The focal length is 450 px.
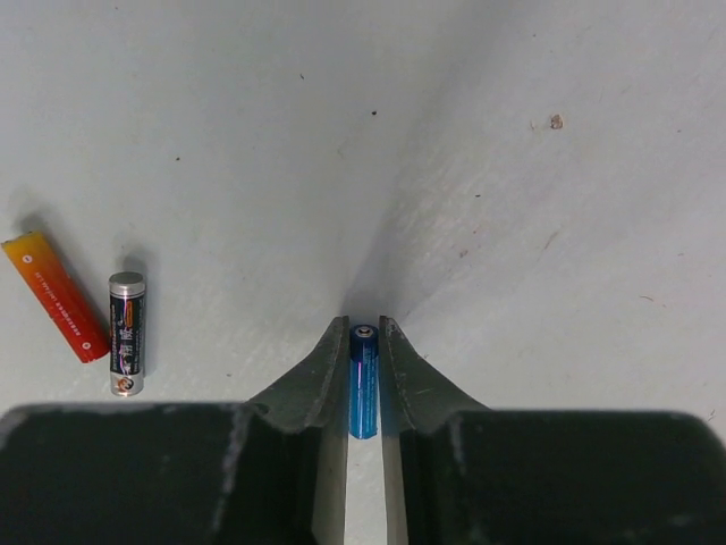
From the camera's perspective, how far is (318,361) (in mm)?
102

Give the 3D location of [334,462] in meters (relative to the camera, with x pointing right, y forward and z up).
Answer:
(-0.007, 0.088, -0.037)

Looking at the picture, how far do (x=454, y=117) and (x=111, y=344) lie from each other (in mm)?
128

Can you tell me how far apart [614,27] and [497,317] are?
0.094 metres

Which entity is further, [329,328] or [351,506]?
[351,506]

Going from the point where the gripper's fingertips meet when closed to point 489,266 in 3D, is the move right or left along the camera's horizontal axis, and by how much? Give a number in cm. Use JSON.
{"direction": "right", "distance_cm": 4.2}

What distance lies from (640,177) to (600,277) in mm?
35

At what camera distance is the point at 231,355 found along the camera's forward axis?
0.155 m

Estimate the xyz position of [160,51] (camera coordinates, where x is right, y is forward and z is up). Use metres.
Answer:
(-0.055, 0.115, 0.059)

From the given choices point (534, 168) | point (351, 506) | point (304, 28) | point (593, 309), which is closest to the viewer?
point (304, 28)

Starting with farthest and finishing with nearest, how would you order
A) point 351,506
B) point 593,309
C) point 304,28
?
point 351,506
point 593,309
point 304,28

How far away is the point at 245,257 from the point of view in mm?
141

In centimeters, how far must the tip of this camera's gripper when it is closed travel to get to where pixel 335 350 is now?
4.1

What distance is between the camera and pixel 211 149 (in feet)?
0.415

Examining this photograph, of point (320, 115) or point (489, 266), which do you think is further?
point (489, 266)

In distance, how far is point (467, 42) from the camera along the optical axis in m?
0.121

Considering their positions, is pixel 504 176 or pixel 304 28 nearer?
pixel 304 28

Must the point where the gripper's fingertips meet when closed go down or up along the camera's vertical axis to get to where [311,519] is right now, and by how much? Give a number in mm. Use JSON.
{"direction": "down", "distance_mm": 20}

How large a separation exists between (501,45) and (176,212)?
0.105m

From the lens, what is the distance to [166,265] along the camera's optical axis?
140mm

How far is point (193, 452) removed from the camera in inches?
1.28

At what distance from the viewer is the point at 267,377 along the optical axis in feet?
0.526

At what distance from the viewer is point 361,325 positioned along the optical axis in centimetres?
15.3

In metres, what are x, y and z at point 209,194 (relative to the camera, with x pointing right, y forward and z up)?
(-0.047, 0.132, 0.024)

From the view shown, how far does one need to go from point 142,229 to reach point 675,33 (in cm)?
16.5

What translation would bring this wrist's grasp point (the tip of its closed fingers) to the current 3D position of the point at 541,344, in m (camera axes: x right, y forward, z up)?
(0.066, 0.015, -0.009)
